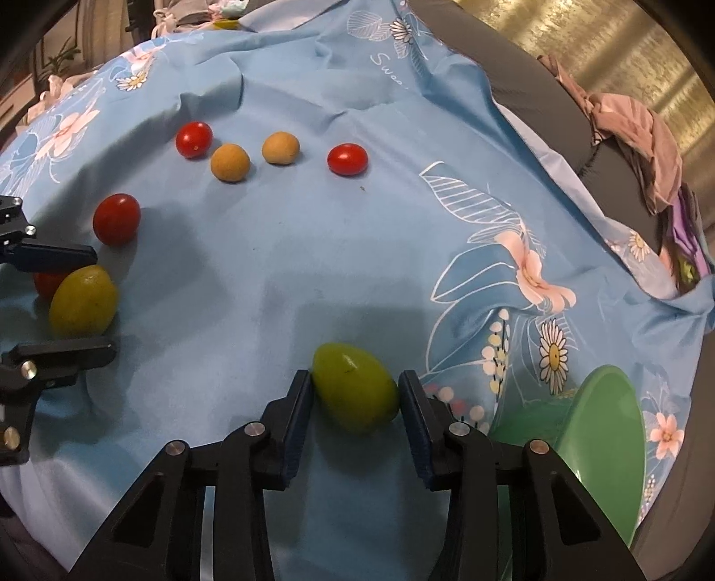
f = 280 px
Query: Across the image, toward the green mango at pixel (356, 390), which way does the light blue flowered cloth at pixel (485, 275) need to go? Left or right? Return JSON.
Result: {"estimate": "left"}
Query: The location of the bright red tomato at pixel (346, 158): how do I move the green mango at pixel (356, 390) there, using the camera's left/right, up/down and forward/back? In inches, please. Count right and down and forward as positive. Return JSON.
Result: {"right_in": -0.3, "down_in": -5.5, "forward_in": 2.9}
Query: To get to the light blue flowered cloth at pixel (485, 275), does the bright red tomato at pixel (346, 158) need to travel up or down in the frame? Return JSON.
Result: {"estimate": "down"}
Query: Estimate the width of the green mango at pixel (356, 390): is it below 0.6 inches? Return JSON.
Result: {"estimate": false}
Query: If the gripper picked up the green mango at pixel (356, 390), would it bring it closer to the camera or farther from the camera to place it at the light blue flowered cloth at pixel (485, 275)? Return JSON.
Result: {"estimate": "farther"}
